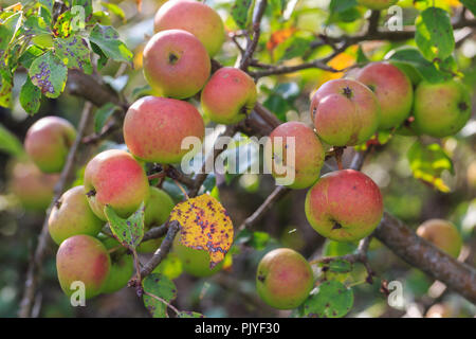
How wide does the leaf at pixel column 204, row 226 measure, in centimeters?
3.9 cm wide.
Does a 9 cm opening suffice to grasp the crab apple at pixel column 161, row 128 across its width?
yes
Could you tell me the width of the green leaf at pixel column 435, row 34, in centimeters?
Best guess: 2.6 cm.
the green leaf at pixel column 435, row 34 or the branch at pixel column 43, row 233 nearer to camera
That's the green leaf.
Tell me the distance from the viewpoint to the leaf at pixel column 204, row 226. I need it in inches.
Roughly 17.2 in from the viewpoint.
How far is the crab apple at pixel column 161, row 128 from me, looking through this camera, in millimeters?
Looks like 429 mm.
